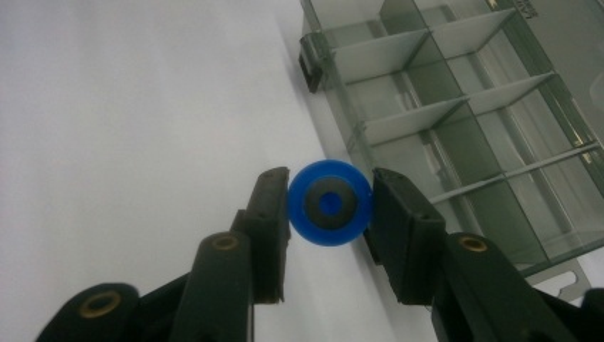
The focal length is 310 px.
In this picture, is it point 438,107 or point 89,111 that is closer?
point 438,107

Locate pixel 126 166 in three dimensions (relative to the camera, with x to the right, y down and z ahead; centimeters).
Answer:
(-10.6, -0.3, 18.6)

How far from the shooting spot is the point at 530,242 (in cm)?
15.8

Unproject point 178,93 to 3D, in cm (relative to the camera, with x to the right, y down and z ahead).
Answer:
(-8.1, -5.1, 20.3)

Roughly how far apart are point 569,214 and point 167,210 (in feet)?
0.838

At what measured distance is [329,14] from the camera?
229 mm

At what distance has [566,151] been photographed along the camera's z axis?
171 millimetres

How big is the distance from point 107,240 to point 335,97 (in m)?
0.154

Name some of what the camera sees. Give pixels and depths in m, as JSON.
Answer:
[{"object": "box", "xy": [463, 121], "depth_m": 0.181}]

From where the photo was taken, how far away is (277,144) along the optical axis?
199 mm

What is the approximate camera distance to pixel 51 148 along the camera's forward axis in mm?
186

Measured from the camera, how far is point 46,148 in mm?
185

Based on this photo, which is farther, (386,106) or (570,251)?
(386,106)

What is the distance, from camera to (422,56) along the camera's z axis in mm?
199

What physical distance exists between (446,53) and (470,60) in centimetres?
2.6

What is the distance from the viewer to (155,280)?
169 mm

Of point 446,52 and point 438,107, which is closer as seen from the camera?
point 438,107

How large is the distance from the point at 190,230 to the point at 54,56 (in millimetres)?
149
